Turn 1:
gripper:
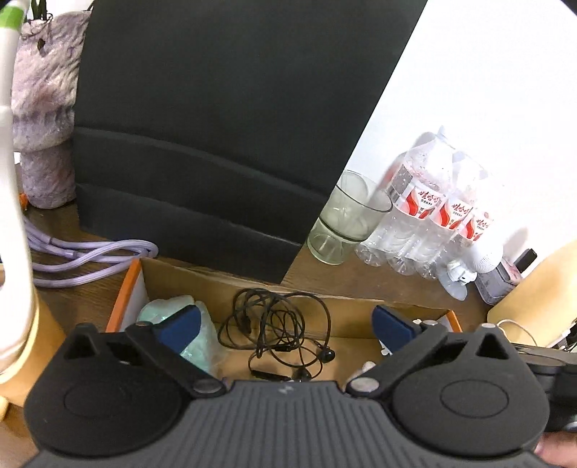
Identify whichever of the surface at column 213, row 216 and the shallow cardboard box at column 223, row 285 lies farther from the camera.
surface at column 213, row 216
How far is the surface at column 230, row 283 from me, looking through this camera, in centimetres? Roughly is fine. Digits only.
20
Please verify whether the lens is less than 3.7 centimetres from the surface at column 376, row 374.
Nope.
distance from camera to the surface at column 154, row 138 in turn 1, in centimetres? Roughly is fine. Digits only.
20
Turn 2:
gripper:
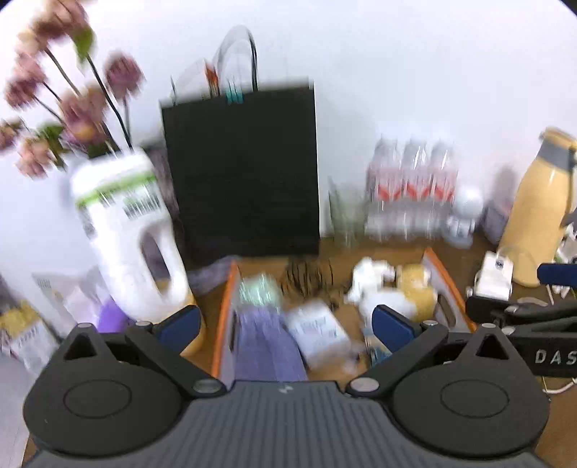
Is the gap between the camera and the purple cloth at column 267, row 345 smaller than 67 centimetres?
Yep.
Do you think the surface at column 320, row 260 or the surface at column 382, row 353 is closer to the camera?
surface at column 382, row 353
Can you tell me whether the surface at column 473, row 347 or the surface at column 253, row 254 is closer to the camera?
surface at column 473, row 347
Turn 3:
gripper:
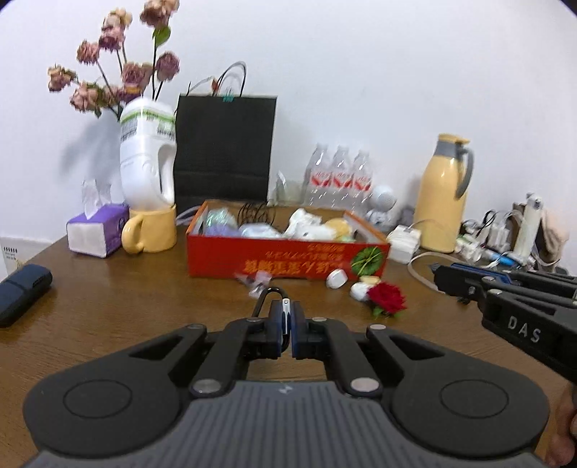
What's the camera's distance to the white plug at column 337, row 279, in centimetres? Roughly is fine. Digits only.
41
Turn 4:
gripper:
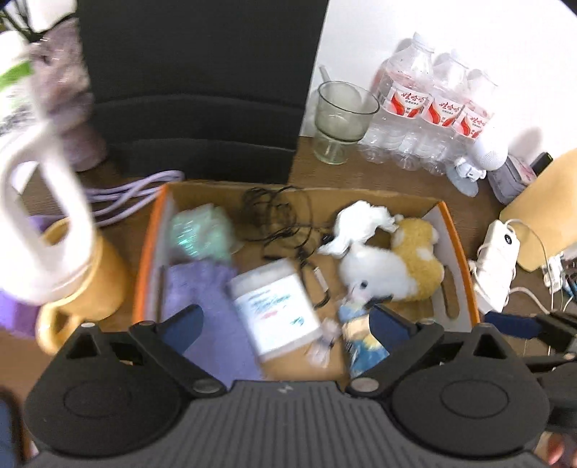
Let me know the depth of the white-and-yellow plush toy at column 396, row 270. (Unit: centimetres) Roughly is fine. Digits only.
27
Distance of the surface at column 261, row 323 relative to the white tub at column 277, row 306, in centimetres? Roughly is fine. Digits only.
2
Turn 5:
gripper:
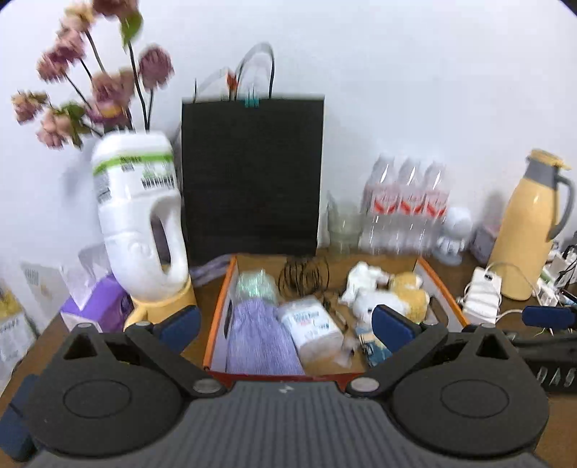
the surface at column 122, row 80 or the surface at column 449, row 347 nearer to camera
surface at column 449, row 347
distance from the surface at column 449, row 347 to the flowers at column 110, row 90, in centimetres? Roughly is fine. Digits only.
47
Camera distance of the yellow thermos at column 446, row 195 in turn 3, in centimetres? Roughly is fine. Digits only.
59
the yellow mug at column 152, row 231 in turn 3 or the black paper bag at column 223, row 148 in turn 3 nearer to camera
yellow mug
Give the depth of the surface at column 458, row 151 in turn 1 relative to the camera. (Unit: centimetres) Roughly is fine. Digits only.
30
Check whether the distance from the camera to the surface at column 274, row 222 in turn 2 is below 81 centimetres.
Yep.
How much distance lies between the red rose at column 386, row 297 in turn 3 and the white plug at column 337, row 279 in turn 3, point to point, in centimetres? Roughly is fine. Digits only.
9
